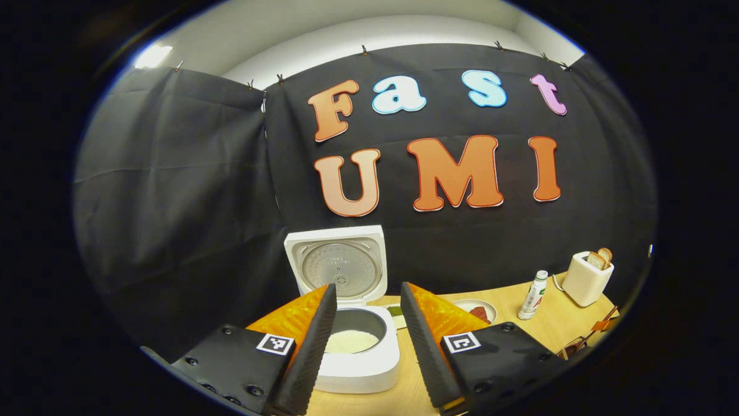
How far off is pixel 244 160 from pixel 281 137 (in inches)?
10.93

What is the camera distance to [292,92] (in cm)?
93.6

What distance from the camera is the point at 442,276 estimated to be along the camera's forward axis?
747mm

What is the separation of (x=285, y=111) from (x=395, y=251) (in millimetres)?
1060

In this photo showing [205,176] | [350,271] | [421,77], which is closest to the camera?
[350,271]

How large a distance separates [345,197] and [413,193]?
31.3 centimetres

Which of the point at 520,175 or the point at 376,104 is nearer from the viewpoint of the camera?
the point at 520,175

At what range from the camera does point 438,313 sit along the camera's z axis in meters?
0.095

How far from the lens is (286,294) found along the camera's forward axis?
3.135 ft

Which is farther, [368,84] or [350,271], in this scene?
[368,84]

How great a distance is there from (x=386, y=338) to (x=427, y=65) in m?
1.136

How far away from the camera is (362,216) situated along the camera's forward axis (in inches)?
34.27

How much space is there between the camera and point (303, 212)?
1010 mm

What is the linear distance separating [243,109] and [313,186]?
704 millimetres

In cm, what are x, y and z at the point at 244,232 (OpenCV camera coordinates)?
(-57.6, 13.0, 76.6)

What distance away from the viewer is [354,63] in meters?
0.786

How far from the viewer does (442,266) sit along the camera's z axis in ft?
2.438

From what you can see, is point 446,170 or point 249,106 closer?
point 446,170

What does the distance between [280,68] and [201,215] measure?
126.6cm

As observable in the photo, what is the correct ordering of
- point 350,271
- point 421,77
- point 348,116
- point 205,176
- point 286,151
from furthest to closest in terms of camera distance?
point 286,151
point 348,116
point 421,77
point 205,176
point 350,271

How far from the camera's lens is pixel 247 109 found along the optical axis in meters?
0.861

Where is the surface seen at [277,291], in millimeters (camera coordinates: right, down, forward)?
(-497, 517, 892)

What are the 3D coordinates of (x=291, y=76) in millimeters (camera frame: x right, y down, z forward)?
(-503, -970, 927)
